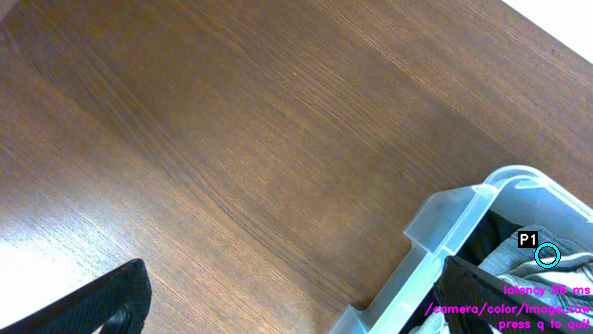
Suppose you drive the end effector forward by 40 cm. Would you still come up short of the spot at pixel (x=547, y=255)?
no

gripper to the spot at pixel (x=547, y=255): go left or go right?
right

